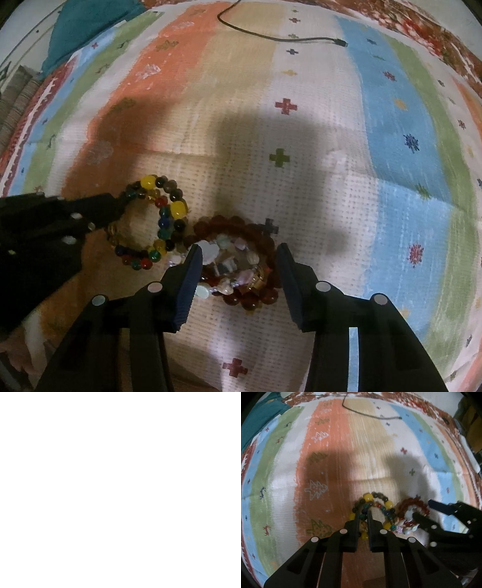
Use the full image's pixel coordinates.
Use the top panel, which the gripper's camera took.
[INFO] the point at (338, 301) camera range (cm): 6
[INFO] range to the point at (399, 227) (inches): 5
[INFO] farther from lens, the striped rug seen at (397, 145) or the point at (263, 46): point at (263, 46)
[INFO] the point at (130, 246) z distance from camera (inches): 6
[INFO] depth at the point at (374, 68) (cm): 19
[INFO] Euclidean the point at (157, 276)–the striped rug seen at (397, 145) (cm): 25
